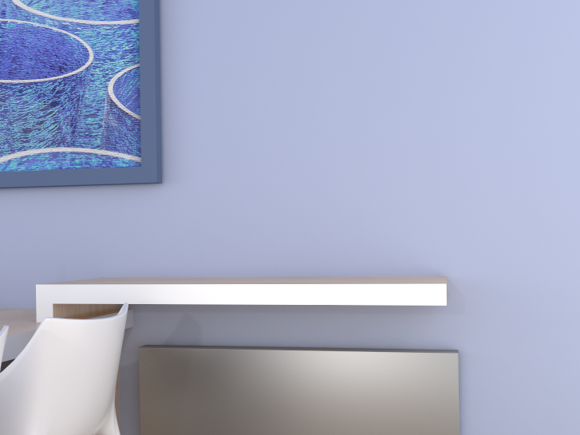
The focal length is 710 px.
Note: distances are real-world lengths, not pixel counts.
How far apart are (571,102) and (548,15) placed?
31 cm

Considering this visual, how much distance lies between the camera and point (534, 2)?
2.42 metres

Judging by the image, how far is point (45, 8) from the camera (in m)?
2.75

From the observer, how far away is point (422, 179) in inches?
97.8

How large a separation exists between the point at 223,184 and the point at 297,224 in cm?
32

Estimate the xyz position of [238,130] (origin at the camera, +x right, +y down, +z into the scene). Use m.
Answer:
(-0.19, -0.32, 2.64)

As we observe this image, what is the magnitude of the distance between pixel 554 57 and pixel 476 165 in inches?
17.4

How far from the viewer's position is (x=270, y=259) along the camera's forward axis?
2596 mm

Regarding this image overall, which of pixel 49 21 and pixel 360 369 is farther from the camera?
pixel 49 21

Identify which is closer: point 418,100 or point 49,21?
point 418,100

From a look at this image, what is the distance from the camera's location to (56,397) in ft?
5.70

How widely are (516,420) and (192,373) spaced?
1.15m

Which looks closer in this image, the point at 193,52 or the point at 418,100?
the point at 418,100

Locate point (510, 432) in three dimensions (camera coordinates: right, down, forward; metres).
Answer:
(0.76, 0.74, 2.39)

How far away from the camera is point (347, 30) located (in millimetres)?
2561

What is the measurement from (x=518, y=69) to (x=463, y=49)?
199 mm

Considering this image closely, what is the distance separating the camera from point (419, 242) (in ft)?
8.13

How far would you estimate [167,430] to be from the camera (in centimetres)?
258

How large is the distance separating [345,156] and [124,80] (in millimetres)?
876

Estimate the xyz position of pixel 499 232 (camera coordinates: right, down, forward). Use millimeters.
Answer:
(722, 52, 2421)

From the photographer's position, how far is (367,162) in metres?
2.53
